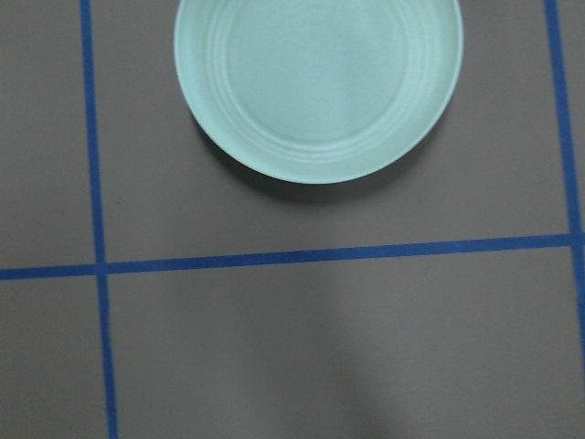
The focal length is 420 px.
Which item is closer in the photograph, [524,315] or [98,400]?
[524,315]

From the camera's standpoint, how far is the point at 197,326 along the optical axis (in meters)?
0.38

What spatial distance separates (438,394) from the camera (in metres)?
0.35

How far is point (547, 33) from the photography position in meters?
0.34

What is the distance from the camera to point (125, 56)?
0.39 metres

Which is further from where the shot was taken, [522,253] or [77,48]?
[77,48]

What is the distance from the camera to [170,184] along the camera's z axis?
380 millimetres

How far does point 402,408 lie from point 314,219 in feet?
0.58

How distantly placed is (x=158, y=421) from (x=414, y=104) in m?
0.36

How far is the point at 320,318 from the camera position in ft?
1.20

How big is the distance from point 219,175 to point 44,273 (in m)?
0.19

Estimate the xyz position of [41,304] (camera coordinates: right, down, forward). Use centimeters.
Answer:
(-23.5, 8.0, 39.3)

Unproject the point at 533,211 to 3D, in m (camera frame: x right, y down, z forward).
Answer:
(0.198, -0.005, 0.346)

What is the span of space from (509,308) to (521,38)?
22.3cm

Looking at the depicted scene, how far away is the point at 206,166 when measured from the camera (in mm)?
377

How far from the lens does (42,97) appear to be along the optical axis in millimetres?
395

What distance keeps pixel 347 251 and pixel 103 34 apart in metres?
0.30

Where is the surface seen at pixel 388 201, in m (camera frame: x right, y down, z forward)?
(0.082, -0.014, 0.359)

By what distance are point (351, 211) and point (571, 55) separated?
220 mm

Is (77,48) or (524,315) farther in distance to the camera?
(77,48)

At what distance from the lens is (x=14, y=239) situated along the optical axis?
1.301 ft
